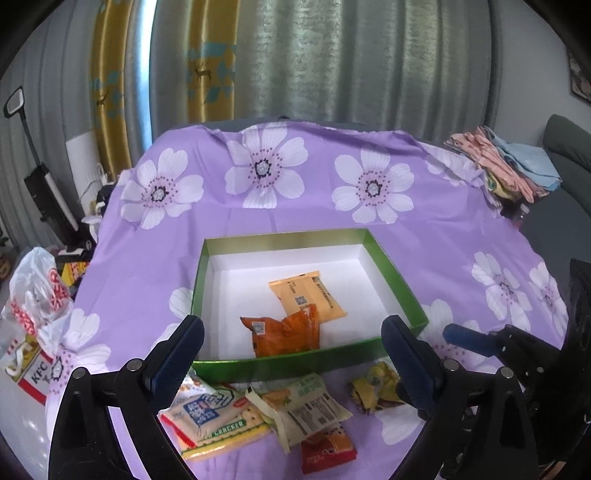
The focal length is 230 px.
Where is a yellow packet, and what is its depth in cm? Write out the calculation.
Location: (308, 297)
Endpoints: (286, 312), (326, 287)
Size in the image = √((326 − 286)² + (312 − 287)²) = 47 px
Physical size ≈ 6.7 cm
Distance = focal length × physical size ÷ size in the image = 230 × 6.7 ÷ 47 = 32.8 cm
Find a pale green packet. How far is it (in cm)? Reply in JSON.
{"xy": [307, 407], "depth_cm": 18.6}
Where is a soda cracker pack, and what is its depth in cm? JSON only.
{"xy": [239, 429], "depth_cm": 17.5}
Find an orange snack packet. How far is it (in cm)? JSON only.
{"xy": [283, 334], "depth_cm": 23.4}
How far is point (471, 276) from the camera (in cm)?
37.9
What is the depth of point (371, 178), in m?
0.569
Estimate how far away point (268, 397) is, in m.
0.184
